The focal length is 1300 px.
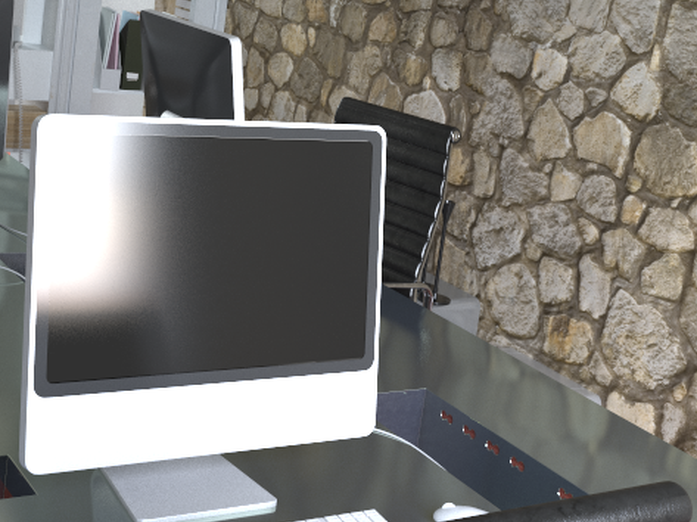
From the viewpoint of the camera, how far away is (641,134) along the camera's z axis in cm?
325

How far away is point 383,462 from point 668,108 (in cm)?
160

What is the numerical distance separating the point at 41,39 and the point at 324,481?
3559 millimetres

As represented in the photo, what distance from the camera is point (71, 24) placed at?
4808 mm

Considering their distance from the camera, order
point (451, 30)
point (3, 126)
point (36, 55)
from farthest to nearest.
point (36, 55), point (451, 30), point (3, 126)

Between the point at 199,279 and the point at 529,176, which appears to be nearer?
the point at 199,279

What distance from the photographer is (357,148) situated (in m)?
1.73

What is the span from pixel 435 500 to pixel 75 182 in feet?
2.16

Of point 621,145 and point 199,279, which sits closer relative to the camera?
point 199,279

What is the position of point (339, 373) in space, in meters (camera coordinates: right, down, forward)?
(-0.01, 0.15, 1.75)

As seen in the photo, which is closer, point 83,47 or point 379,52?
point 379,52

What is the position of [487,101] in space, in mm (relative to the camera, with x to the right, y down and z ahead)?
(402, -463, 3755)

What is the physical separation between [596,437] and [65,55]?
326 centimetres

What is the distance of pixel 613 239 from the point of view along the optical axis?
3.33 meters

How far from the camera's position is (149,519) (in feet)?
5.31

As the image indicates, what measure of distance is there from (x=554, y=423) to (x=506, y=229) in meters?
1.61

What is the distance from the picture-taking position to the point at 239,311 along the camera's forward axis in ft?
5.45

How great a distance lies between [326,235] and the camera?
172 cm

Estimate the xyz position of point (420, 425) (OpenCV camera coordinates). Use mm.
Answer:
(121, 273, 2230)

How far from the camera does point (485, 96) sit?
376 cm

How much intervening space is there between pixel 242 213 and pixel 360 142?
0.64ft

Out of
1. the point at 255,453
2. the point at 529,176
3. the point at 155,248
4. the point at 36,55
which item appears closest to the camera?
the point at 155,248

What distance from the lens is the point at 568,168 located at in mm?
3473
